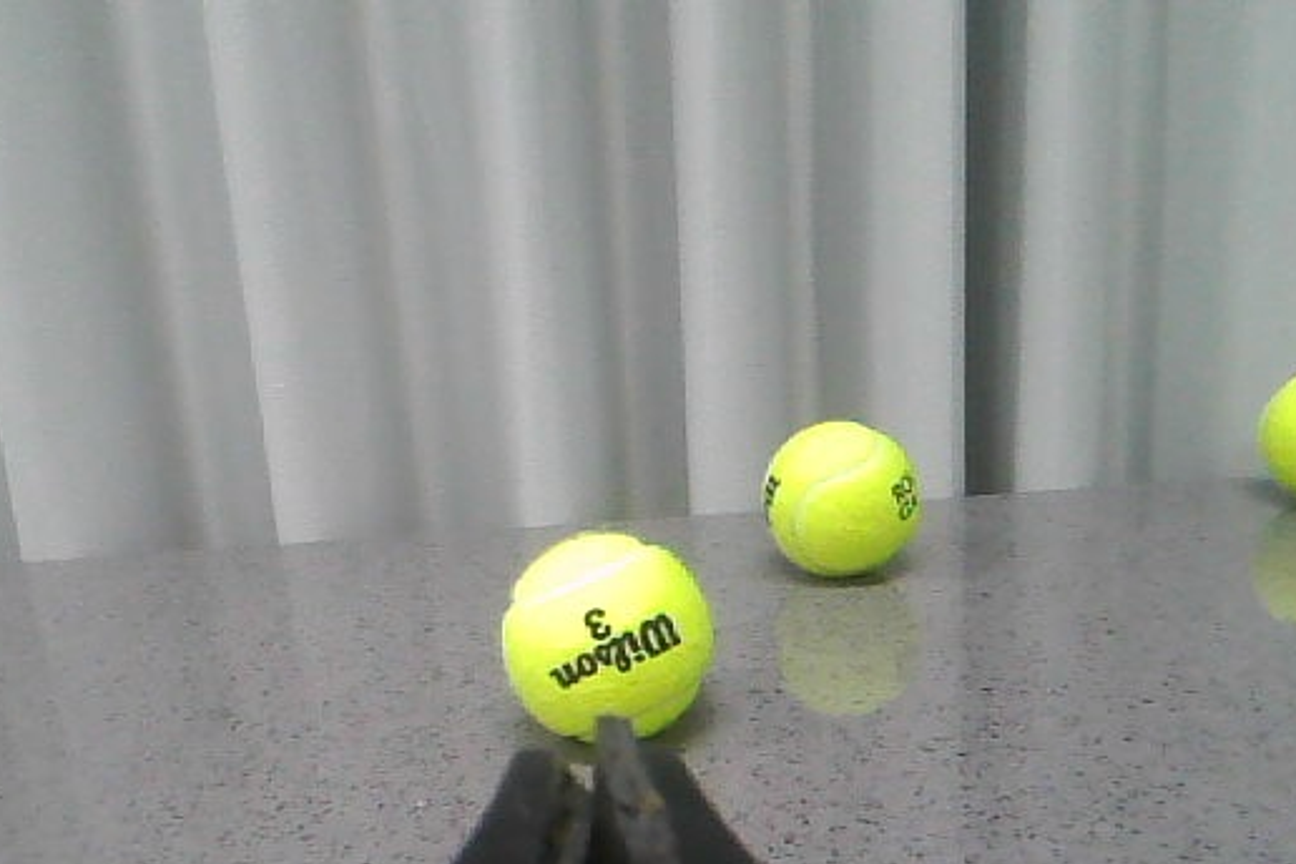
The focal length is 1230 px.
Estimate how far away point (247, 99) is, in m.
0.627
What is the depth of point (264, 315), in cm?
65.9
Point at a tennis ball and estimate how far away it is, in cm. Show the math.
Location: (606, 634)
Opposite edges: (501, 635), (714, 635)
Size in pixels = 714 - 501 = 213 px
Real size ≈ 6.8 cm
Distance = focal length · real size / size in pixels = 1230 · 6.8 / 213 = 39.3 cm
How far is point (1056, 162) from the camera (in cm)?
62.3
